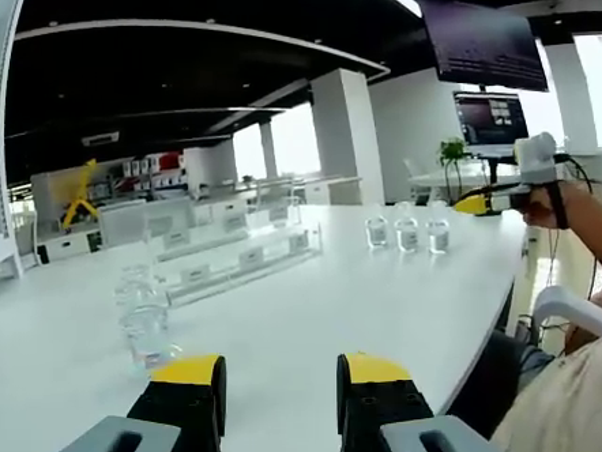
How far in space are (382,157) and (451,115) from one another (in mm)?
1685

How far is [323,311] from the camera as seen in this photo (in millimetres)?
358

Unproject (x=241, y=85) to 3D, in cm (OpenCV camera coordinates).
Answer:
(-101.5, -248.2, 454.2)

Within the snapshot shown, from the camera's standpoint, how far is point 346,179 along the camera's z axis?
13.941 feet

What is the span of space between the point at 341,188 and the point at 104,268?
4.252 m

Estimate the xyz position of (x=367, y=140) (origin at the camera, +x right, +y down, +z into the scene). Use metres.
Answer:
(1.150, -1.449, 4.694)

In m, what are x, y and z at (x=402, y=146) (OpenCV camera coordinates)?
(1.958, -1.499, 5.100)

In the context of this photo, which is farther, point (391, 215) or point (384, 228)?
point (391, 215)

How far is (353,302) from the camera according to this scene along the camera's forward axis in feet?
1.204

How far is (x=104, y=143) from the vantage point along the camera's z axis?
14.765 feet

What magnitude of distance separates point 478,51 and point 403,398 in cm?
114.5

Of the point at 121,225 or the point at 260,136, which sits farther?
the point at 260,136

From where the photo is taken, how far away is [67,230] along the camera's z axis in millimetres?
1928

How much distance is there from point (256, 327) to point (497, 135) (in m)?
1.081

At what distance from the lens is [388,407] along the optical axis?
2.67 inches

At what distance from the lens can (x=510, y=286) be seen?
0.310 m

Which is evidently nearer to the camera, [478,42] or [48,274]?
[48,274]

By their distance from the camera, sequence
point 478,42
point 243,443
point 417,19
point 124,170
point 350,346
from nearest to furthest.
point 243,443 < point 350,346 < point 478,42 < point 417,19 < point 124,170

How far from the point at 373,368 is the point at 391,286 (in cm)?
32.5

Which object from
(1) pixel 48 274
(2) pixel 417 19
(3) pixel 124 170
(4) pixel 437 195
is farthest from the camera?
(3) pixel 124 170

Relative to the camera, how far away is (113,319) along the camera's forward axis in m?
0.370

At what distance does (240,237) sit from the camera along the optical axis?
1.736 ft

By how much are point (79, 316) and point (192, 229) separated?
0.274m
